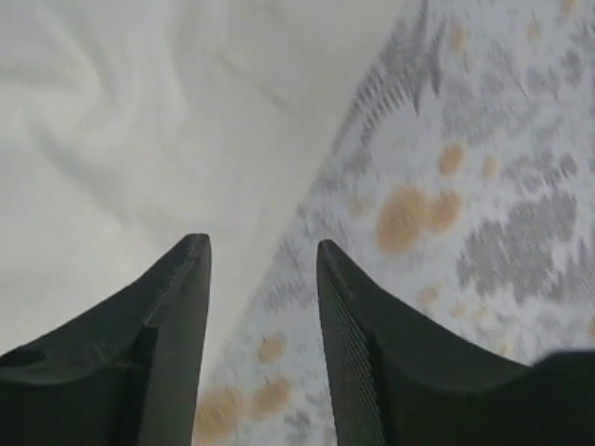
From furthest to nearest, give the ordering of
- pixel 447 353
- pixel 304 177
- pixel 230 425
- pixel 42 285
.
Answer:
pixel 230 425 → pixel 304 177 → pixel 42 285 → pixel 447 353

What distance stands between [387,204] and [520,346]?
25.9 centimetres

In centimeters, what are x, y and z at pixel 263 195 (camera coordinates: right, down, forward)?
(-1.9, -1.5, 31.9)

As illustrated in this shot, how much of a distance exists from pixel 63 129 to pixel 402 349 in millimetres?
206

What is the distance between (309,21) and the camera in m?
0.296

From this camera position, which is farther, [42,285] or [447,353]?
[42,285]

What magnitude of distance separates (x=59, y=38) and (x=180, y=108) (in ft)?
0.209

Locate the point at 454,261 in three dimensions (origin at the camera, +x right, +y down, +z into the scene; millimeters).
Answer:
(116, 28, 445)

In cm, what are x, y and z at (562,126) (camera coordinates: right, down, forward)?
(20.8, -7.6, 46.8)

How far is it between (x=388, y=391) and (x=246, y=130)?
0.813 feet

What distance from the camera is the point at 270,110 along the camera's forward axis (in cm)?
30.1

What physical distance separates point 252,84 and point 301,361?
0.187 meters

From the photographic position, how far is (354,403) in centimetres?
8.1

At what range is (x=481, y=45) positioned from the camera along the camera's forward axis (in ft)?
1.246

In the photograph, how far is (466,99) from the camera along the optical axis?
1.278 ft

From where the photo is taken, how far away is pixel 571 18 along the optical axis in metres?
0.425

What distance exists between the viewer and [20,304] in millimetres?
260

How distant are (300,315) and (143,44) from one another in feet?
0.634

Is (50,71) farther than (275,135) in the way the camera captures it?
No

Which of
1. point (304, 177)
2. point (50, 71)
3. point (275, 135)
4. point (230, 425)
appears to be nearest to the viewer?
point (50, 71)

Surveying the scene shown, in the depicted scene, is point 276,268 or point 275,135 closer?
point 275,135

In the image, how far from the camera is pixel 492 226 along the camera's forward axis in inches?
18.05

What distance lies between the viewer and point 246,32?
0.277 metres
